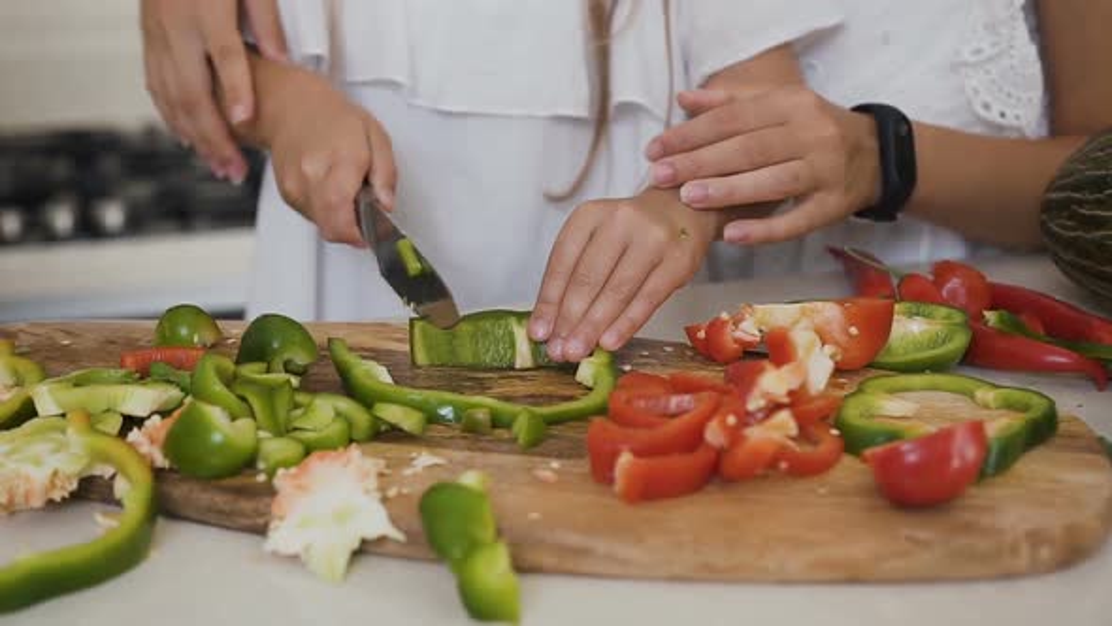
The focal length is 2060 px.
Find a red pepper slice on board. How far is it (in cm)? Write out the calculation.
Location: (647, 438)
Edge pixels: (588, 455), (717, 408)
Size in pixels = sqrt((717 - 588)**2 + (455 - 408)**2) = 137 px
True size ~ 6.4 cm
Distance = focal length * true size / size in pixels = 2060 * 6.4 / 137 = 96.2 cm
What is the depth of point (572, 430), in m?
1.038
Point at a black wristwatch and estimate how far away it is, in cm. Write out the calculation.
Location: (892, 161)
Edge pixels: (890, 106), (892, 221)
Size in pixels = sqrt((892 - 890)**2 + (221 - 106)**2) = 115 px
True size ~ 7.4 cm
Distance = focal length * true size / size in pixels = 2060 * 7.4 / 115 = 132.6 cm
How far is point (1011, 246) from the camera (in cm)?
145.4
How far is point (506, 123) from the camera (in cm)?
140.1
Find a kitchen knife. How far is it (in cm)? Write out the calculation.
Location: (404, 264)
Edge pixels: (357, 198), (447, 327)
Size in pixels = sqrt((447 - 357)**2 + (327 - 198)**2) = 157 px
True size ~ 8.7 cm
Distance = focal length * true size / size in pixels = 2060 * 8.7 / 157 = 114.2 cm
